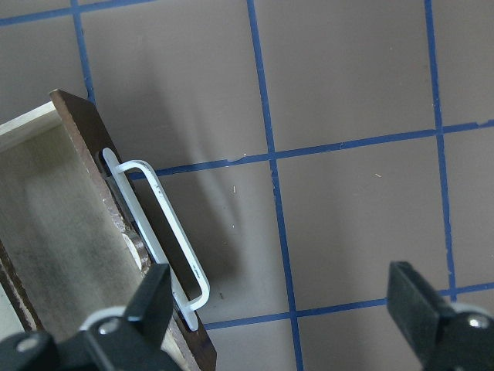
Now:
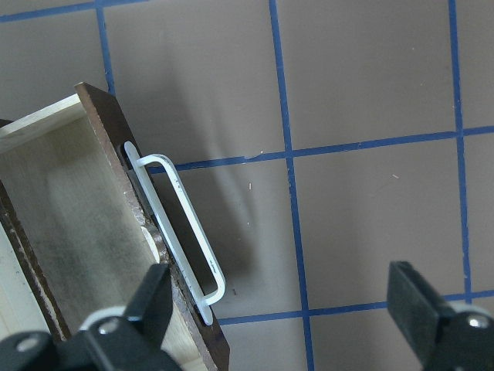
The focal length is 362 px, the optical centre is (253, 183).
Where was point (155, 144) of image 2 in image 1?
[137, 150]
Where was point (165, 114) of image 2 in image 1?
[146, 119]
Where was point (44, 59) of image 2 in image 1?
[21, 66]
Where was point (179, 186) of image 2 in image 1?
[159, 191]
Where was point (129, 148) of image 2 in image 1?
[107, 155]
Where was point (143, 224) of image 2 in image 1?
[124, 231]
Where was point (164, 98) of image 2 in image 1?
[144, 103]
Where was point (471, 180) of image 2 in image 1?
[452, 177]
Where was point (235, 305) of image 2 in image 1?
[223, 309]
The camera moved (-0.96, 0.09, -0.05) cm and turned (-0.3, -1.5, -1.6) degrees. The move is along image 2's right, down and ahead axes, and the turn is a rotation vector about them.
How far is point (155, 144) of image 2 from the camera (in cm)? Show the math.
In image 1: (137, 150)
Lens distortion: small
Corrected for the turn = (137, 150) rotated by (0.3, 1.5, 1.6) degrees = (148, 145)
Disparity in x = 148 - 155 = -7 px, too small to triangulate
Depth: about 50.5 cm
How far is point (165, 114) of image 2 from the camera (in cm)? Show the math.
In image 1: (146, 119)
Lens distortion: small
Corrected for the turn = (146, 119) rotated by (0.3, 1.5, 1.6) degrees = (158, 115)
Disparity in x = 158 - 165 = -7 px, too small to triangulate
Depth: about 50.0 cm
